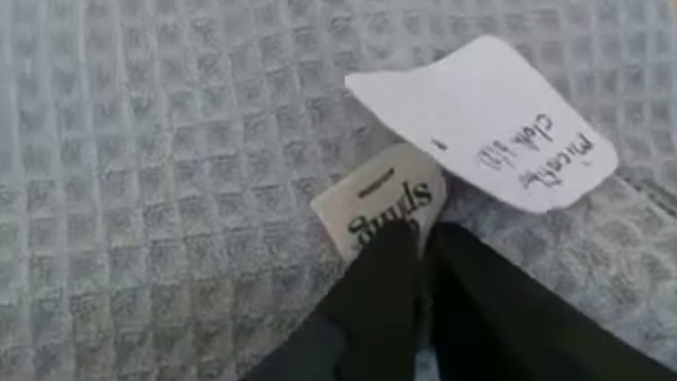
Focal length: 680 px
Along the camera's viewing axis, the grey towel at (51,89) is 0.123 metres out.
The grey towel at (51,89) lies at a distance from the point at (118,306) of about 0.041 metres.
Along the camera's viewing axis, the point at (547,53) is 0.136 metres out.
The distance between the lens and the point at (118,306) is 0.113 metres.
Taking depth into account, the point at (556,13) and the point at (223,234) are 0.081 metres apart.
